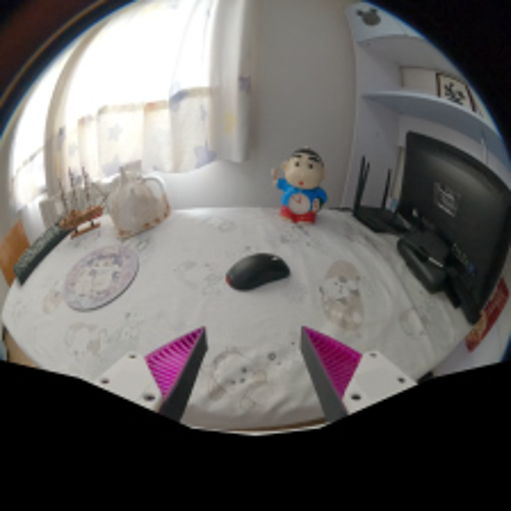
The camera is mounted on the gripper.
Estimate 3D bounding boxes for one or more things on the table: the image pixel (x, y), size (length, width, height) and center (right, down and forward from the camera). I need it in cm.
- black computer mouse: [256, 270]; [12.1, 5.3, 2.9]; [0.3, 3.1, 38.4] cm

